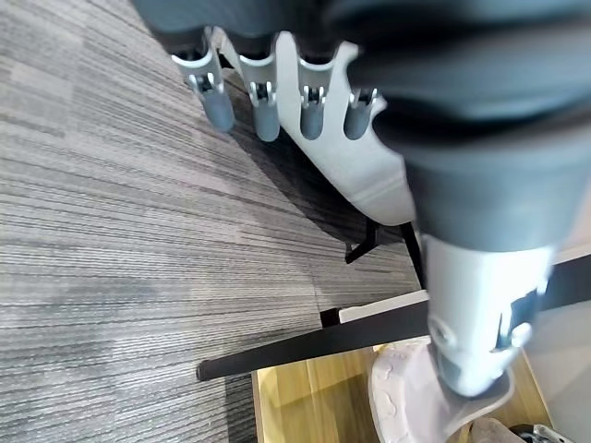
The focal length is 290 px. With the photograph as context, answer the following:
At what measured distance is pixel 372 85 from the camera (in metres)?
0.060

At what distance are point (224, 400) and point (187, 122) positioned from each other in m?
0.507

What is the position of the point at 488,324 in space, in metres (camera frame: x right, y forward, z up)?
(0.053, 0.083, -0.025)

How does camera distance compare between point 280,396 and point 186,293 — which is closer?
point 280,396

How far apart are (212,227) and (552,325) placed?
0.536 meters

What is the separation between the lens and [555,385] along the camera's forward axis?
38.0 centimetres

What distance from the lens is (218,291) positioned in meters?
0.479

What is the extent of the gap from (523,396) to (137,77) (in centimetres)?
78.3

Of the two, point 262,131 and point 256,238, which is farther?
point 256,238

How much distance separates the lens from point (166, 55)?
0.604 metres

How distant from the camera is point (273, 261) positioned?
1.946ft

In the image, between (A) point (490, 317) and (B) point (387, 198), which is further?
(B) point (387, 198)

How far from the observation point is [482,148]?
52 millimetres

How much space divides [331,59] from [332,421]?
17.54 inches

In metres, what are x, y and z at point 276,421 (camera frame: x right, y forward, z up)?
(-0.031, 0.354, -0.223)

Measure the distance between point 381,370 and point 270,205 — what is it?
474 millimetres

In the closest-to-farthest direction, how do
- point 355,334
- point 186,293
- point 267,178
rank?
point 355,334, point 186,293, point 267,178

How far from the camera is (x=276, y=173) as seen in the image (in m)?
0.700

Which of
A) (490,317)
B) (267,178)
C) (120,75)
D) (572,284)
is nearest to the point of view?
(490,317)

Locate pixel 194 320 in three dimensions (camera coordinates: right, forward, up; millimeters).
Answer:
(-161, 435, -123)

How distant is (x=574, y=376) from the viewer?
368 millimetres

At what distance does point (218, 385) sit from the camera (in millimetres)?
420

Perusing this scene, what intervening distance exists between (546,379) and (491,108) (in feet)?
1.633
